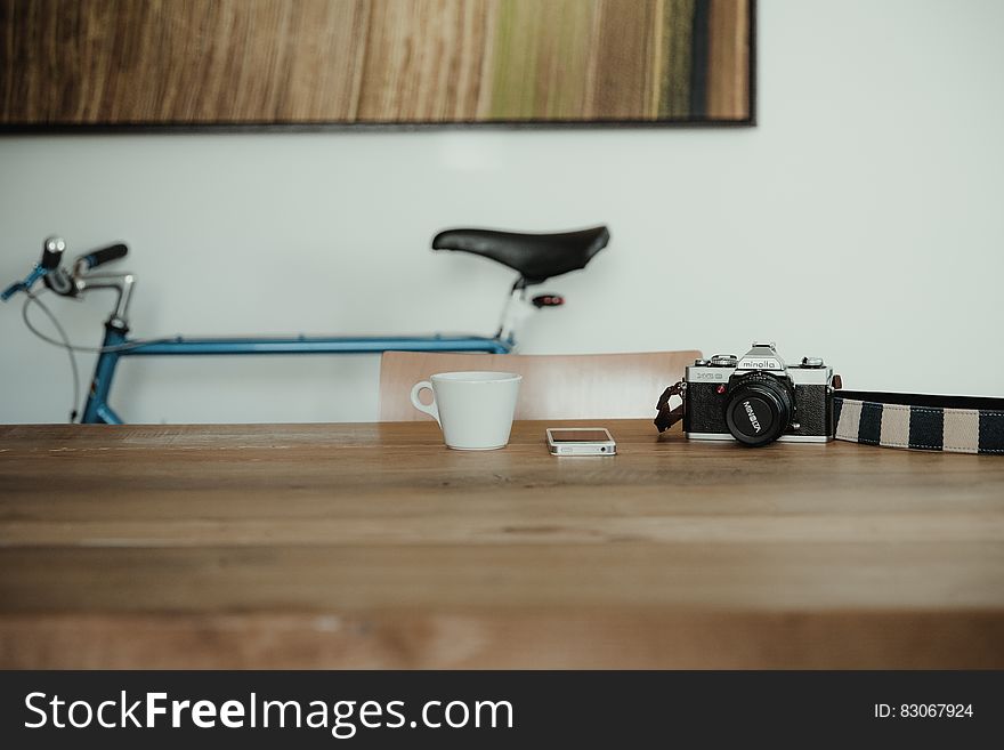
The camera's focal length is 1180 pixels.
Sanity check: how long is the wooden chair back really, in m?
0.362 m

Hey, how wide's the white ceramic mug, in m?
0.091 m

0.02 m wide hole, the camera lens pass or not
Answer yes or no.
no

